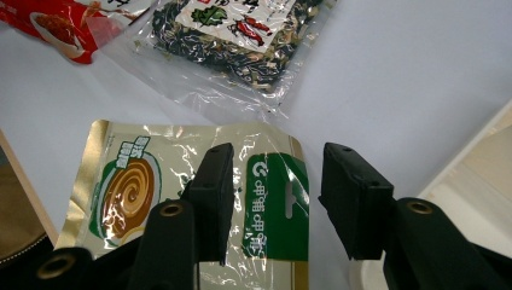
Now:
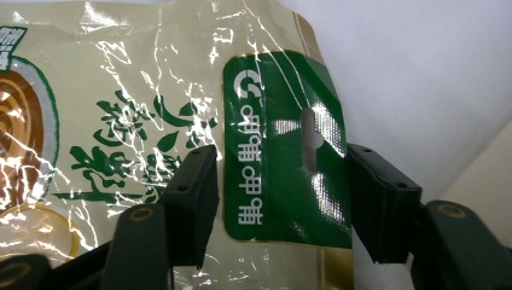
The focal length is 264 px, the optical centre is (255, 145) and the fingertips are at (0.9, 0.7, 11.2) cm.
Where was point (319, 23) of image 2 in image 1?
[303, 141]
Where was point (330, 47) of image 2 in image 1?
[309, 154]
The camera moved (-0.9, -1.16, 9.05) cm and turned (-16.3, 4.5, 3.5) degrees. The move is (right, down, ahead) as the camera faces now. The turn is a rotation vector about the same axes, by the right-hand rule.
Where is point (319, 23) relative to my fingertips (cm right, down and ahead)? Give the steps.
In image 1: (303, 141)
Lens distortion: small
Without the rotation = (303, 141) rotated by (16.3, -4.5, -3.5) degrees = (281, 61)
Shift in x = 281 − 319 = -38 px
Pixels from centre = 281 − 255 = 26 px
Depth = (focal length × move right − pixels from centre × move ahead) / shift = (264 × (-0.9) − 26 × 9.05) / (-38) = (-237.6 − 235.3) / (-38) = -472.9 / (-38) = 12.4 cm
Right of the camera = (x − centre x) × depth / focal length = (319 − 255) × 12.4 / 264 = 3.0 cm
Down from the camera = (y − centre y) × depth / focal length = (23 − 145) × 12.4 / 264 = -5.7 cm
From the fingertips = (right, down, depth) − fingertips = (3.0, -5.7, 12.4) − (0.9, 0.7, 11.2) = (2.1, -6.4, 1.2) cm
Would closing now pinch that exact spot? no
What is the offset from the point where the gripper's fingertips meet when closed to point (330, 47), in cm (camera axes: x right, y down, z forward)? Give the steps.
In image 1: (309, 154)
Lens distortion: small
Without the rotation = (309, 154) rotated by (16.3, -4.5, -3.5) degrees = (287, 75)
Shift in x = 287 − 330 = -43 px
Pixels from centre = 287 − 255 = 32 px
Depth = (focal length × move right − pixels from centre × move ahead) / shift = (264 × (-0.9) − 32 × 9.05) / (-43) = (-237.6 − 289.6) / (-43) = -527.2 / (-43) = 12.3 cm
Right of the camera = (x − centre x) × depth / focal length = (330 − 255) × 12.3 / 264 = 3.5 cm
Down from the camera = (y − centre y) × depth / focal length = (47 − 145) × 12.3 / 264 = -4.6 cm
From the fingertips = (right, down, depth) − fingertips = (3.5, -4.6, 12.3) − (0.9, 0.7, 11.2) = (2.6, -5.3, 1.1) cm
Would closing now pinch that exact spot? no
